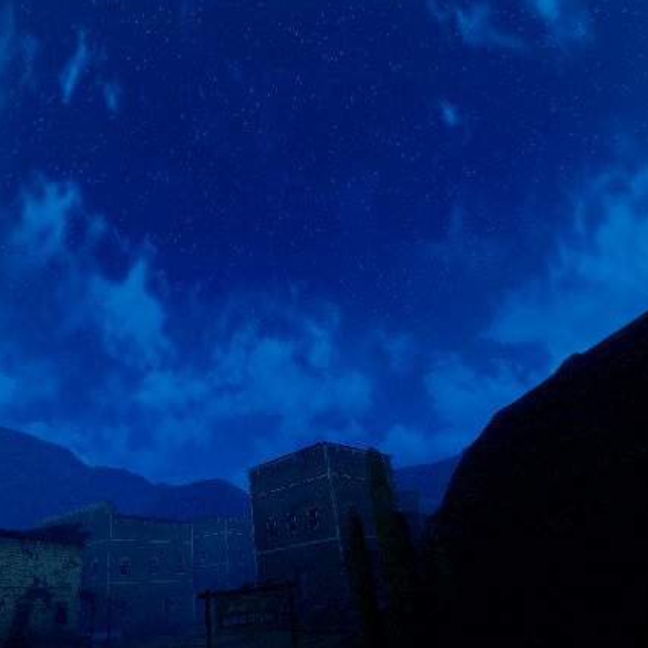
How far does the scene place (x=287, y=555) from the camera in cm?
3373

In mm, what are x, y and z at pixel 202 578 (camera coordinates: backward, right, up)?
(-67144, -17348, -36106)

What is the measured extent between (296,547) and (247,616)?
18754mm

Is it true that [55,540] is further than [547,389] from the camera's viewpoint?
Yes

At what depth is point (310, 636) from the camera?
2493 centimetres

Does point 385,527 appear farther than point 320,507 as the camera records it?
No

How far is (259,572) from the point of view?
34.8 m

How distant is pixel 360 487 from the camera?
35527 mm

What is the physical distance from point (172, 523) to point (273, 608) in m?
45.1

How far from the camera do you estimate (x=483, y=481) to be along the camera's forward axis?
11.8m

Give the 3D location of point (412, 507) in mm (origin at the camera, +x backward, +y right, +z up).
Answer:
(-54874, 9340, -20259)

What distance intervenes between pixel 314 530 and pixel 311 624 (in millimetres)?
7537

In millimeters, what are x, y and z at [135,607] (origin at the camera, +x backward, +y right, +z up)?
(-47211, -19190, -28796)

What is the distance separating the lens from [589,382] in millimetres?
12496

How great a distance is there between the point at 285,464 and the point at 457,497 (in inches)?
1008

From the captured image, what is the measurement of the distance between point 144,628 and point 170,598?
430cm

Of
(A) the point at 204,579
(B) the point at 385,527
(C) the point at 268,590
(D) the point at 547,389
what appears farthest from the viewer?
(A) the point at 204,579

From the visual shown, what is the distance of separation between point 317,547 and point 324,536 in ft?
2.79

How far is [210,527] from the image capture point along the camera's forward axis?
6993 centimetres

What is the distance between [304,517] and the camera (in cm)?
3379

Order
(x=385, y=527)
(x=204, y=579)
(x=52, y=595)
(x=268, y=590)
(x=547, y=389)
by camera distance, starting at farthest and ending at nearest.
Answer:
(x=204, y=579), (x=52, y=595), (x=268, y=590), (x=547, y=389), (x=385, y=527)

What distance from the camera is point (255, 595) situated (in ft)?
52.2

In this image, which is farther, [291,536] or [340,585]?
[291,536]
